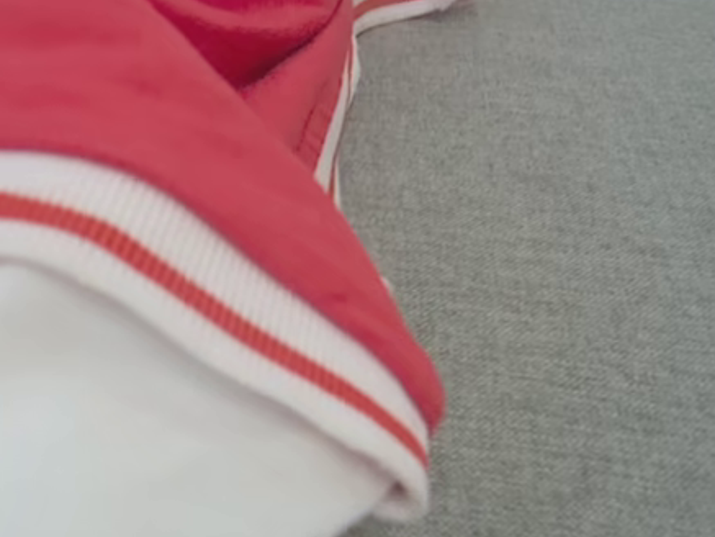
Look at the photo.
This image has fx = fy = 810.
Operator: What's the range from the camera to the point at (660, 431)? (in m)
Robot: Estimated at 0.149 m.
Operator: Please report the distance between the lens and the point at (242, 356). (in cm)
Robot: Its depth is about 8.1 cm.
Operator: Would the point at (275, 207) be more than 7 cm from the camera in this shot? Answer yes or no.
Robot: Yes.
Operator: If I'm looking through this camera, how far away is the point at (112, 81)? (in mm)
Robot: Looks like 102 mm.
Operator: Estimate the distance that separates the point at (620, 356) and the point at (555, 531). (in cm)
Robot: My estimate is 4.2 cm.
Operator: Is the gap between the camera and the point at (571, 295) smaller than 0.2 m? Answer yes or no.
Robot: Yes.
